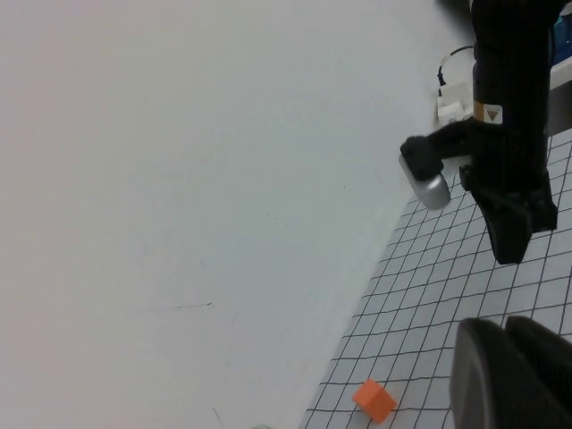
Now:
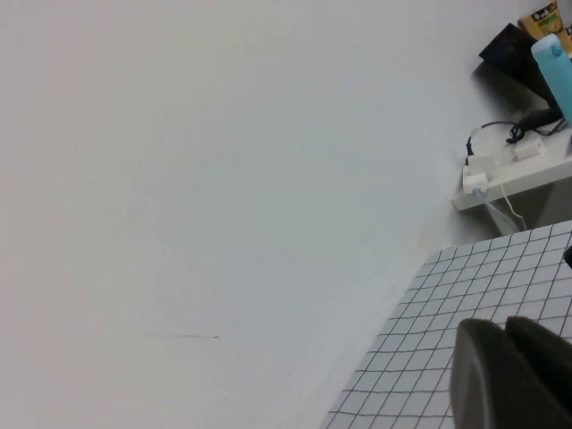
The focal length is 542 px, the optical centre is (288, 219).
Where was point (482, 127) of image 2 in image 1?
[451, 54]
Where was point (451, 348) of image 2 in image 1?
[442, 281]
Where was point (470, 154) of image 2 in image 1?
[442, 84]
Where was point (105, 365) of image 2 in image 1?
[99, 348]
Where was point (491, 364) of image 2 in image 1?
on the gripper
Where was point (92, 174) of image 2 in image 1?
[54, 159]
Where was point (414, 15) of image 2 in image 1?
out of view
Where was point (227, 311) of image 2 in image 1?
[216, 277]
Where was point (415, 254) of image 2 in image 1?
[398, 193]
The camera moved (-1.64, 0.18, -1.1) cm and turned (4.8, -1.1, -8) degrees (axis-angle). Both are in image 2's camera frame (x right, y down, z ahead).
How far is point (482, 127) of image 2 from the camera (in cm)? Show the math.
Same point in image 1: (451, 54)
Lens distortion: small
With the camera's turn undone = (451, 54) rotated by (-4.8, 1.1, 8) degrees = (477, 126)
Shift in x = 477 - 482 = -5 px, too small to triangulate
Depth by eye ≈ 157.5 cm
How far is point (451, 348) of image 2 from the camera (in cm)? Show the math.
Same point in image 1: (442, 281)
Lens distortion: small
With the camera's turn undone = (442, 281) rotated by (-4.8, 1.1, 8) degrees = (442, 350)
Shift in x = 442 - 451 = -9 px, too small to triangulate
Depth by eye ≈ 92.0 cm
